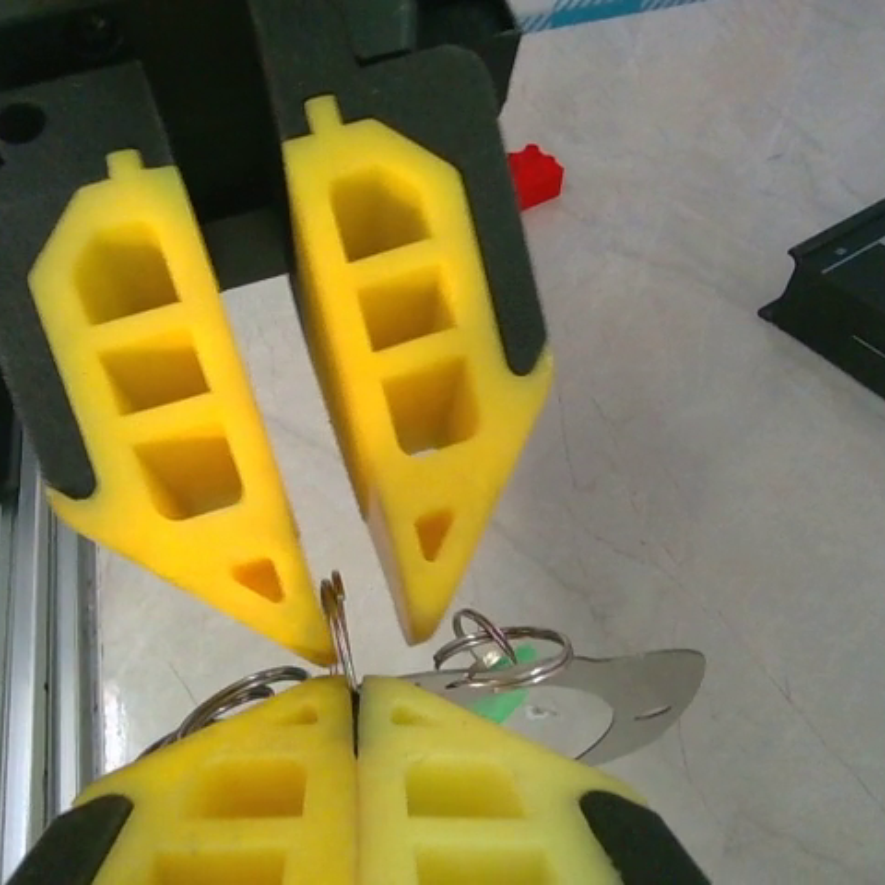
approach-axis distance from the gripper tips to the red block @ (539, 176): 0.403 m
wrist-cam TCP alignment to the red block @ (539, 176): right: 0.116 m; up: 0.025 m
